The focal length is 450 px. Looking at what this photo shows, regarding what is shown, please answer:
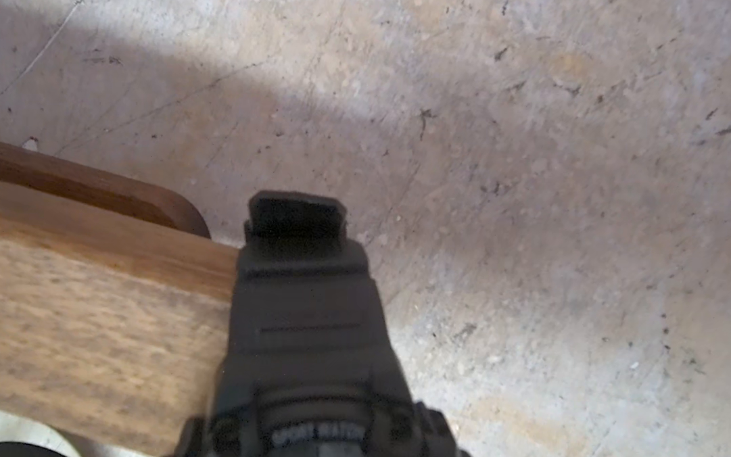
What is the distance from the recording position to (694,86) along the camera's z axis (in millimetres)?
185

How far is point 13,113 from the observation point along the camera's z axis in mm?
166

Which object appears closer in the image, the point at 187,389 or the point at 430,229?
the point at 187,389

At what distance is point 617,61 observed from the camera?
7.17 inches

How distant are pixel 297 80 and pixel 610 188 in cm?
12.5

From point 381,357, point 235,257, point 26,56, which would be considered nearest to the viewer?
point 381,357

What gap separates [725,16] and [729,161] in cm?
4.9

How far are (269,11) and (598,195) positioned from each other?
0.14 meters

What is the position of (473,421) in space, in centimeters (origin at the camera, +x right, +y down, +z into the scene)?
(4.2, 7.2, 18.9)

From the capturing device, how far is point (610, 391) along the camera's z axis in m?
0.19

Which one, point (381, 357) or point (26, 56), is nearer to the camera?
point (381, 357)

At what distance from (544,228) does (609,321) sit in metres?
0.04

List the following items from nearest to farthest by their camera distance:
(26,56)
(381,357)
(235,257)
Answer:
1. (381,357)
2. (235,257)
3. (26,56)

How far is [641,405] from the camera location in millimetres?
193

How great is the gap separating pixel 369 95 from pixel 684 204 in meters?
0.12

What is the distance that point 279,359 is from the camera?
0.08 meters

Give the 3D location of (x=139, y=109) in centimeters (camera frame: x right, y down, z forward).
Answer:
(-9.0, -4.4, 17.0)

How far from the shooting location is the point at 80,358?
9.4cm

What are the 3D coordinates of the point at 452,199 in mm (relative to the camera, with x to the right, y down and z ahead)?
(32, -11, 182)

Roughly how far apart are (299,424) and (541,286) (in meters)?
0.14

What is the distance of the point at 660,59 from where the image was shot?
18.3 cm

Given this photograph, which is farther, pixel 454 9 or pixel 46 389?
pixel 454 9

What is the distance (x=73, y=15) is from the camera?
0.17m
